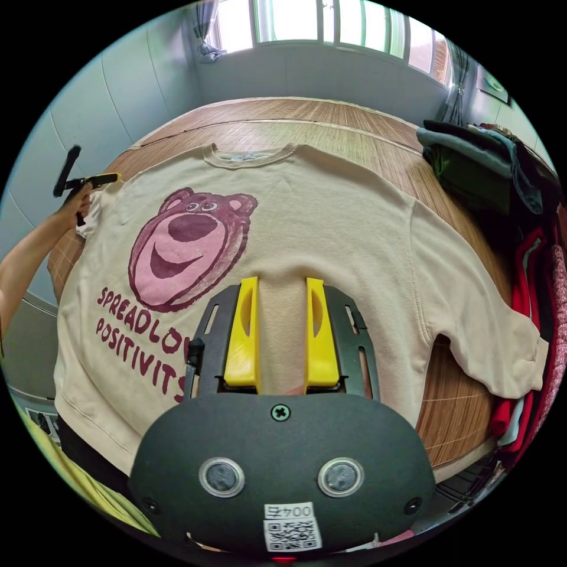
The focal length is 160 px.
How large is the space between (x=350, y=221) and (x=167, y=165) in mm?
410

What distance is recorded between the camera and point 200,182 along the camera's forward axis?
0.721 ft

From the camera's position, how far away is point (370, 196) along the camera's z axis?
0.651ft

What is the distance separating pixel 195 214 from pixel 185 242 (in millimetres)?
49

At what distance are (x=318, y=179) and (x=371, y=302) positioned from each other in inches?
7.52

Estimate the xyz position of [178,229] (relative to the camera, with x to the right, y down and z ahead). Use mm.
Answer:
(-140, -77, 183)

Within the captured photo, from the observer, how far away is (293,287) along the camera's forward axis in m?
0.151

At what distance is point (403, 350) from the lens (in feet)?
0.398

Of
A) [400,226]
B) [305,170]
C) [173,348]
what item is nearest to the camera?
[173,348]

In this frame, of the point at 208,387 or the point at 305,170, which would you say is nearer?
the point at 208,387

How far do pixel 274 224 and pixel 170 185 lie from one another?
23.4 centimetres

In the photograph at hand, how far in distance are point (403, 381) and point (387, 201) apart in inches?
9.08

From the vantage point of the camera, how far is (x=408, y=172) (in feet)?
0.785

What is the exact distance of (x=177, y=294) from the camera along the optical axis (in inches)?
5.92

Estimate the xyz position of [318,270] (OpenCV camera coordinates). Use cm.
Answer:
(3.3, -1.7, 15.7)

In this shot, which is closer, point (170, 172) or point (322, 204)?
point (322, 204)

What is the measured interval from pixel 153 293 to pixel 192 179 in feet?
0.686

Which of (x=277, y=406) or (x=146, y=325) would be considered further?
(x=146, y=325)

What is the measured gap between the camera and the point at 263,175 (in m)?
0.217

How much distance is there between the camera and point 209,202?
19.9 centimetres

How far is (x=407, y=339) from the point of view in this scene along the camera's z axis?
126mm

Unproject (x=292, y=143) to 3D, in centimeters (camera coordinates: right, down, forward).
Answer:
(1.4, -26.4, 23.2)

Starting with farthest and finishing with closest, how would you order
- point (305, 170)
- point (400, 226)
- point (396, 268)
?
point (305, 170)
point (400, 226)
point (396, 268)
